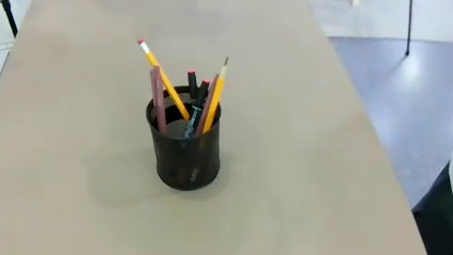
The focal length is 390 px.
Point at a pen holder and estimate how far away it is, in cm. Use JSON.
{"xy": [185, 144], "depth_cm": 41.0}
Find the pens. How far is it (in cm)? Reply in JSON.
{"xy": [193, 84], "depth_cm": 42.8}
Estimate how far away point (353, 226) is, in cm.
43.0
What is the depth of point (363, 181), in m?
0.47
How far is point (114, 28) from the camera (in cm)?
70.1
